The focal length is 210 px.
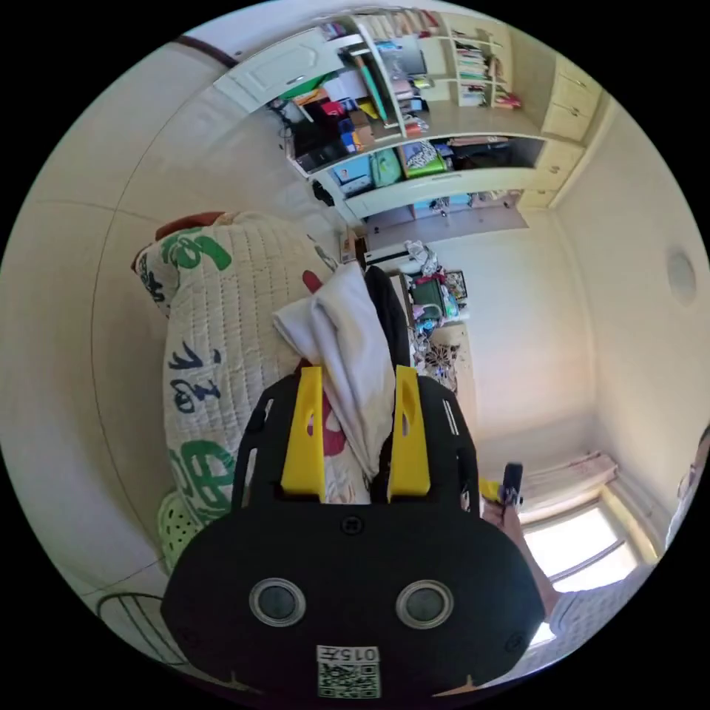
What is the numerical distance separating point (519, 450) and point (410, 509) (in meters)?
3.234

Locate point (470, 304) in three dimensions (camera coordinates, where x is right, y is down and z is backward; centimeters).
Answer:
(138.5, -72.3, -229.4)

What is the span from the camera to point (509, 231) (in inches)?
79.45

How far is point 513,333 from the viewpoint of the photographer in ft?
7.046

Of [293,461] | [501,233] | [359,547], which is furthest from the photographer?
[501,233]

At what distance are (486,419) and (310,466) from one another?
9.424 feet

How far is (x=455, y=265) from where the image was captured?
2.299 m

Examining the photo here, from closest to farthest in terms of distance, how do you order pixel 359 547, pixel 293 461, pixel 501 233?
pixel 359 547 → pixel 293 461 → pixel 501 233

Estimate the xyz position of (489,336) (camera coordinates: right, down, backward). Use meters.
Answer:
(1.606, -0.331, -2.254)

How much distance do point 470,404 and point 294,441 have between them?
8.942ft

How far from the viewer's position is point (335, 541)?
0.042 m

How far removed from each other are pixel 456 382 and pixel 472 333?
2.074 feet

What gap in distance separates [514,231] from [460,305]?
55.07 inches

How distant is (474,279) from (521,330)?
87.1cm

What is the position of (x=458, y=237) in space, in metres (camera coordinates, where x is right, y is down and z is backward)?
(1.315, -1.637, -2.252)

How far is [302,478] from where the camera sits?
0.063 meters

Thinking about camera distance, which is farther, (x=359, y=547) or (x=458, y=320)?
(x=458, y=320)

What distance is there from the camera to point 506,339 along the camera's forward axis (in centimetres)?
218.2

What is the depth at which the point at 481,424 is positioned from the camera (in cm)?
233.4

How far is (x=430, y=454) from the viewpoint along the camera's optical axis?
71mm

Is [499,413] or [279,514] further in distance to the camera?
[499,413]

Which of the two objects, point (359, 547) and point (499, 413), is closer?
point (359, 547)

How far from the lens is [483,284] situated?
222.0cm
